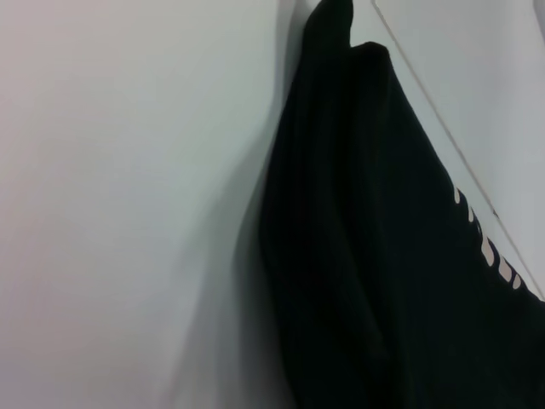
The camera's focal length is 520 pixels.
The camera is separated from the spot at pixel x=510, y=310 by 438mm.
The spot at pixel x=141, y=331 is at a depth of 163mm.
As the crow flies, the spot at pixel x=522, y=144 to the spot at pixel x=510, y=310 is 354mm.
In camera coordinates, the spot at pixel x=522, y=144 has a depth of 712mm.
